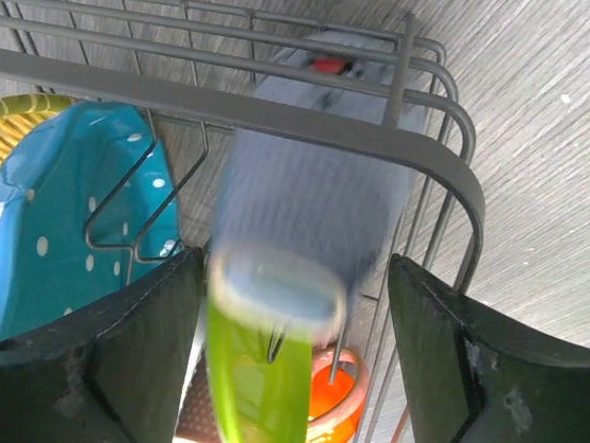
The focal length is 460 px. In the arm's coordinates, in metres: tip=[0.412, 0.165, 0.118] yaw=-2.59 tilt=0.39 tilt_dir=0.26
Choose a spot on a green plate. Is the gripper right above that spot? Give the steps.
Green plate: at (257, 389)
Where the gripper would land: (292, 263)
Gap right in the image ≈ -0.001 m
Gap up in the image ≈ -0.034 m
Image right, in the arm's axes = (cos(yaw), sin(yaw)) = (cos(-2.59), sin(-2.59)) = (-0.852, -0.524)
Image up, in the arm's axes = (-sin(yaw), cos(yaw)) = (0.524, -0.852)
Move = gap right × image right + gap up × image up = -0.001 × (-0.852, -0.524) + (-0.034) × (0.524, -0.852) = (-0.017, 0.029) m
Target = tip + move = (0.412, 0.165) + (-0.017, 0.029) = (0.395, 0.194) m
Distance to move = √((-0.017)² + 0.029²) = 0.034 m
Lined up (within 0.02 m)? 0.034 ≥ 0.02, so no
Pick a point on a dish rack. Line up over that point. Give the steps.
Dish rack: at (189, 106)
Where the gripper would land: (292, 263)
Gap right in the image ≈ -0.019 m
Gap up in the image ≈ 0.063 m
Image right, in the arm's axes = (cos(yaw), sin(yaw)) = (cos(-2.59), sin(-2.59)) = (-0.852, -0.524)
Image up, in the arm's axes = (-sin(yaw), cos(yaw)) = (0.524, -0.852)
Move = gap right × image right + gap up × image up = -0.019 × (-0.852, -0.524) + 0.063 × (0.524, -0.852) = (0.049, -0.044) m
Target = tip + move = (0.412, 0.165) + (0.049, -0.044) = (0.461, 0.121) m
Distance to move = √(0.049² + (-0.044)²) = 0.066 m
Lined up already (within 0.02 m)? 0.066 ≥ 0.02, so no
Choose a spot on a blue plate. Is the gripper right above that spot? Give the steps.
Blue plate: at (30, 273)
Where the gripper would land: (292, 263)
Gap right in the image ≈ -0.082 m
Gap up in the image ≈ -0.005 m
Image right, in the arm's axes = (cos(yaw), sin(yaw)) = (cos(-2.59), sin(-2.59)) = (-0.852, -0.524)
Image up, in the arm's axes = (-sin(yaw), cos(yaw)) = (0.524, -0.852)
Move = gap right × image right + gap up × image up = -0.082 × (-0.852, -0.524) + (-0.005) × (0.524, -0.852) = (0.067, 0.047) m
Target = tip + move = (0.412, 0.165) + (0.067, 0.047) = (0.479, 0.212) m
Distance to move = √(0.067² + 0.047²) = 0.082 m
Lined up (within 0.02 m)? 0.082 ≥ 0.02, so no
